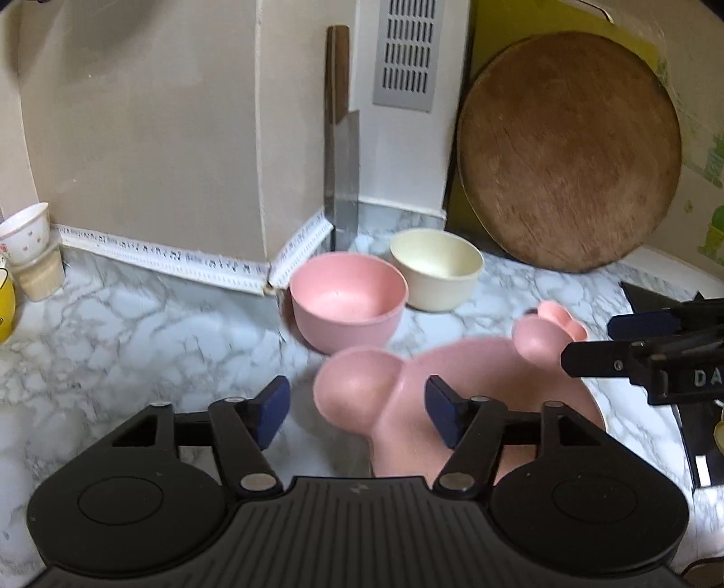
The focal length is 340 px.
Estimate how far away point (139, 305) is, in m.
0.36
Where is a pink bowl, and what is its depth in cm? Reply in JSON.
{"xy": [349, 303], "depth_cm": 37.6}
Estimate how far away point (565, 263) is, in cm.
47.2
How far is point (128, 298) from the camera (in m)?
0.37
